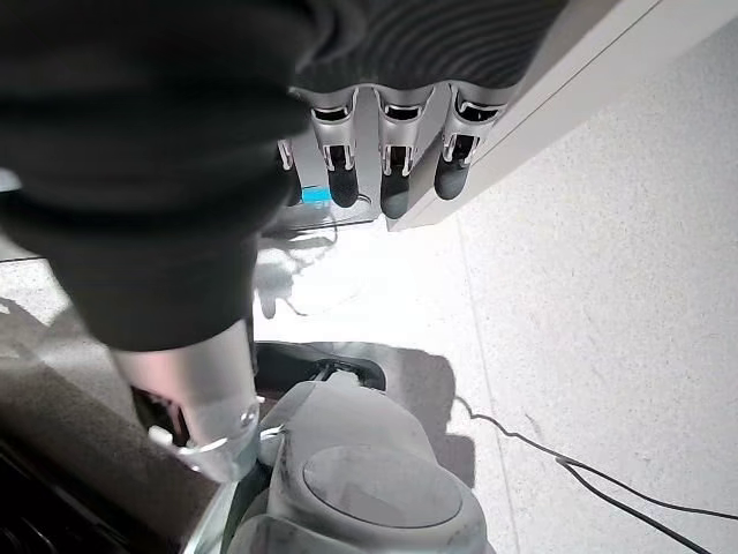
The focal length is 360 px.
**Let me know the depth of the surface at <596, 446>. I need it in centimeters.**
54.1 cm

**Let me know the depth of the surface at <504, 412>. I need it in centimeters.**
53.0 cm

**Let me know the depth of the surface at <352, 331>. I need it in centimeters.**
52.2 cm

**Let me know the depth of the surface at <250, 463>. I need it in centimeters.**
14.0 cm

